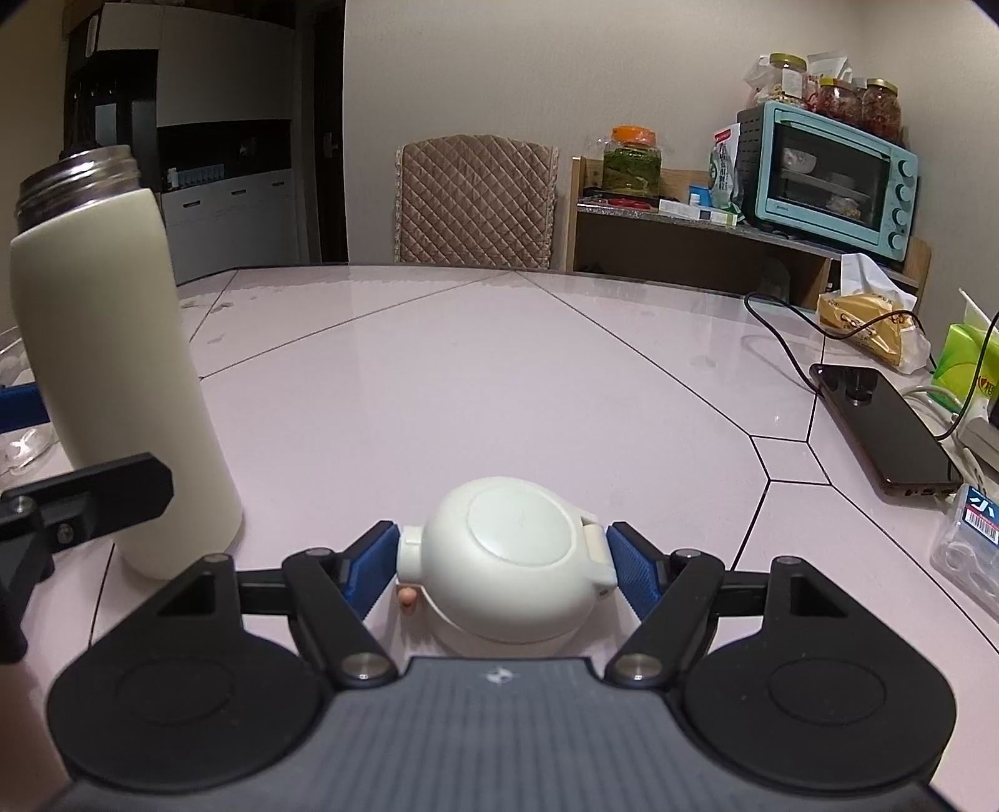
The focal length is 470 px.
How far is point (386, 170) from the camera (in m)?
1.250
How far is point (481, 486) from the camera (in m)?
0.153
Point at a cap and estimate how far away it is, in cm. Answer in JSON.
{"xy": [512, 563], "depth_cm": 12.8}
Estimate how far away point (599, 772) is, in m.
0.039
